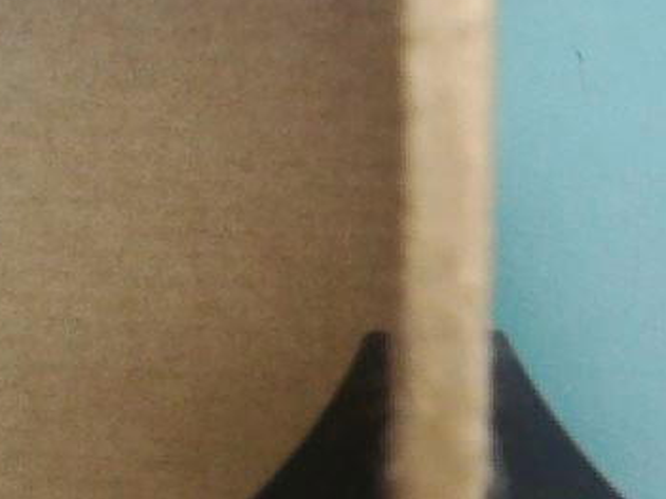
(1) Tell me the distance between the camera and pixel <251, 82>.
Solution: about 15.7 centimeters
(2) What is the Euclidean distance between pixel <57, 346> and pixel <205, 88>?
Solution: about 5.2 centimeters
(3) How far back from the lens is pixel <228, 80>?
Solution: about 15.7 centimeters
(4) Where along the depth axis is pixel <122, 211>, counting from the camera?
Solution: about 16.4 centimeters
(5) Where along the depth axis is pixel <205, 88>, counting from the camera?
Solution: about 15.8 centimeters
(6) distance camera pixel <129, 350>
Solution: about 16.9 centimeters
(7) Distance from pixel <228, 80> to pixel <251, 82>?
Solution: about 0.4 centimeters
(8) How far away from the viewer does pixel <57, 346> sit?
Solution: about 17.0 centimeters
